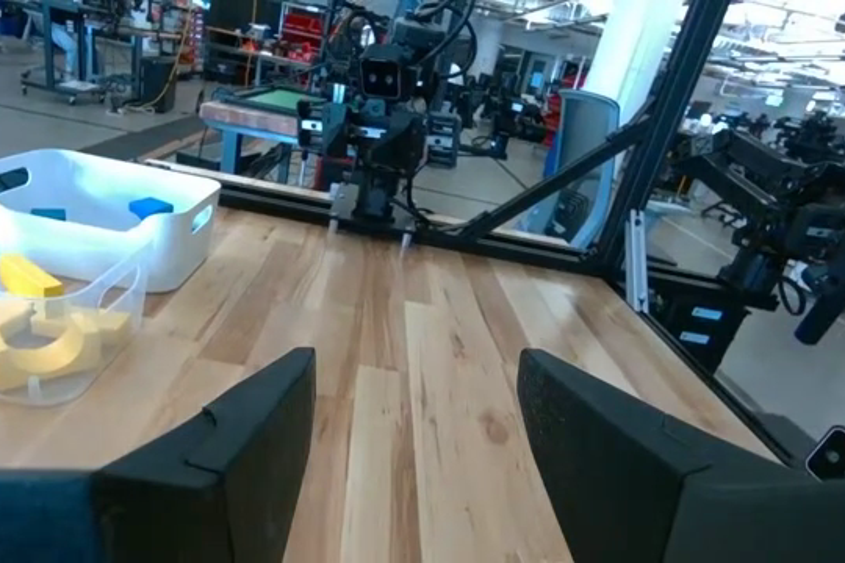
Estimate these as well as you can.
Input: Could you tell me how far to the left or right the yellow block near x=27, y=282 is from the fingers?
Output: left 0.275 m
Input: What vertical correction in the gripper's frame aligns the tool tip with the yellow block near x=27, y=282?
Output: down 0.070 m
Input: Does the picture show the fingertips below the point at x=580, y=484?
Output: no
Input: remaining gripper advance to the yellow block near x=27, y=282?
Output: 0.256 m
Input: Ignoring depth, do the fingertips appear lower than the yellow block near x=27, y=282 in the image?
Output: yes
